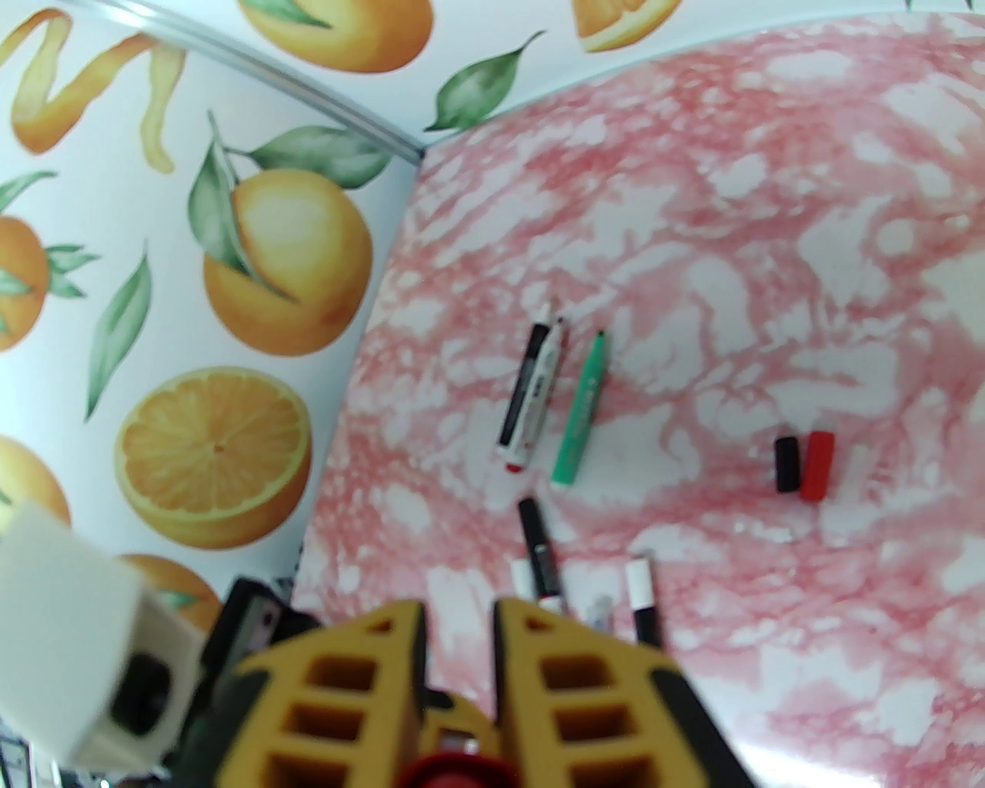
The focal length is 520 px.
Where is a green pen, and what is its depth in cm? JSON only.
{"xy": [589, 387], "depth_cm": 36.6}
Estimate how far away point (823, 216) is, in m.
0.260
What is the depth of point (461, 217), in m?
0.596
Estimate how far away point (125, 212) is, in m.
0.551
